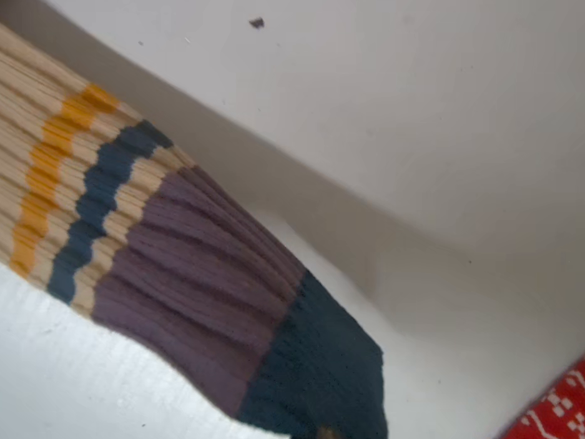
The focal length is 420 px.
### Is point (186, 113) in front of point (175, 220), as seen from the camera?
no

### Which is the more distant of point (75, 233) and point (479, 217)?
point (479, 217)

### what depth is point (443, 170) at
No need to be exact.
around 19 cm

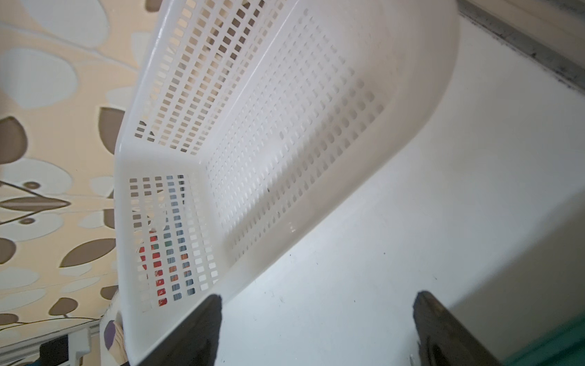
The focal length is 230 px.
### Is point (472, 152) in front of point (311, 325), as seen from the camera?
yes

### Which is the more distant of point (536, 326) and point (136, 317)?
point (136, 317)

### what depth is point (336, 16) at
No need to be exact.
around 21 cm

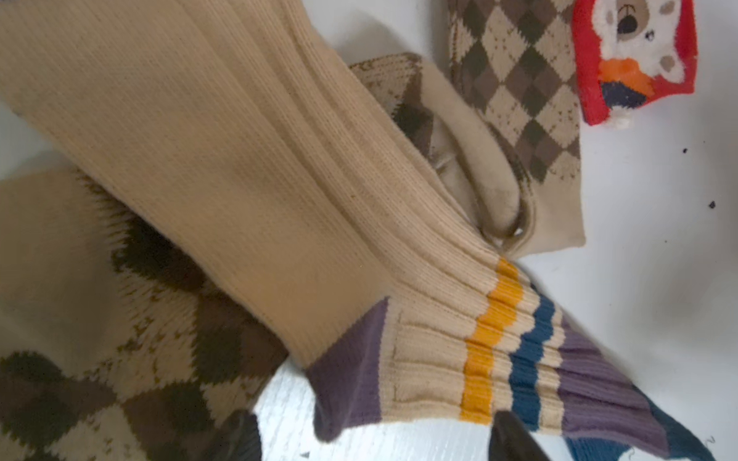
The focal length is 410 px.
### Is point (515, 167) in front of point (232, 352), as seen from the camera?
no

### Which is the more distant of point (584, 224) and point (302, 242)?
point (584, 224)

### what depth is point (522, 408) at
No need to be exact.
around 18 cm

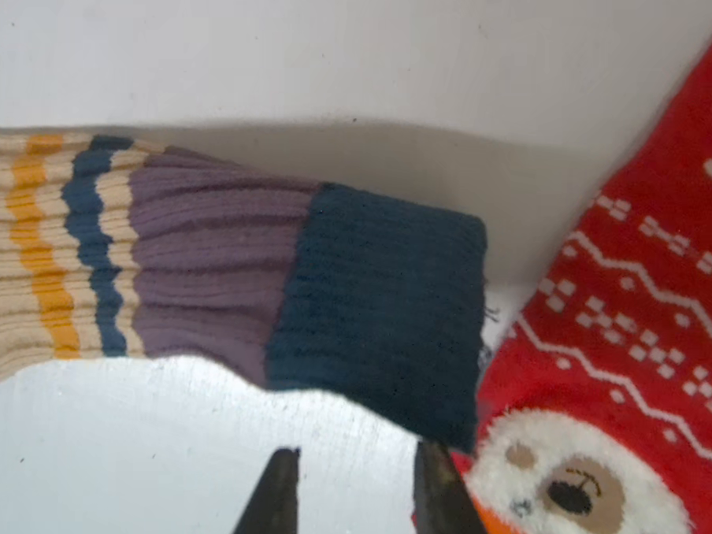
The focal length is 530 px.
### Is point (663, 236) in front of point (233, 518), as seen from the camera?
yes

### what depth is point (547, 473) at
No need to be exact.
around 16 cm

